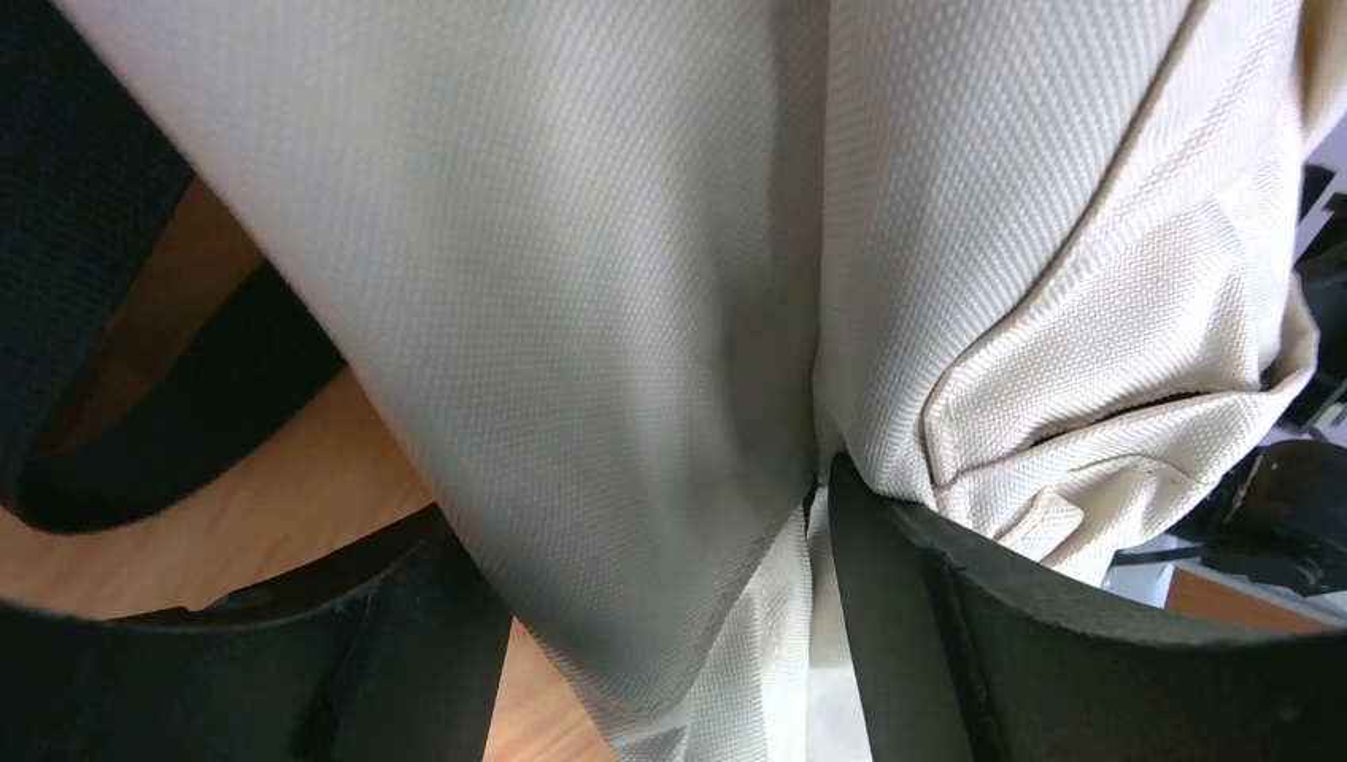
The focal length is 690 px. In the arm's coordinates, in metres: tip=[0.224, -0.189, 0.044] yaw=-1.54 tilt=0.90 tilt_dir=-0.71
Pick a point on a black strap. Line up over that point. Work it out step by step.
Black strap: pixel (81, 238)
Where the gripper would land: (679, 467)
Gap right in the picture: about -0.091 m
Gap up in the picture: about 0.050 m
Picture right, in the arm's axes = (cos(yaw), sin(yaw)) = (cos(-1.54), sin(-1.54)) = (0.031, -1.000)
Picture up, in the arm's axes = (-sin(yaw), cos(yaw)) = (1.000, 0.031)
Move = gap right * picture right + gap up * picture up = -0.091 * (0.031, -1.000) + 0.050 * (1.000, 0.031) = (0.047, 0.093) m
New position = tip + move = (0.224, -0.189) + (0.047, 0.093) = (0.271, -0.096) m
Distance to move = sqrt(0.047^2 + 0.093^2) = 0.104 m
Lined up before the move (within 0.02 m)? 0.104 >= 0.02, so no
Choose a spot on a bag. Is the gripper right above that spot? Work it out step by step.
Bag: pixel (604, 286)
Where the gripper would land: (679, 467)
Gap right in the picture: about -0.036 m
Gap up in the picture: about 0.044 m
Picture right, in the arm's axes = (cos(yaw), sin(yaw)) = (cos(-1.54), sin(-1.54)) = (0.031, -1.000)
Picture up, in the arm's axes = (-sin(yaw), cos(yaw)) = (1.000, 0.031)
Move = gap right * picture right + gap up * picture up = -0.036 * (0.031, -1.000) + 0.044 * (1.000, 0.031) = (0.043, 0.037) m
New position = tip + move = (0.224, -0.189) + (0.043, 0.037) = (0.267, -0.152) m
Distance to move = sqrt(0.043^2 + 0.037^2) = 0.057 m
Lined up (within 0.02 m)? 0.057 >= 0.02, so no
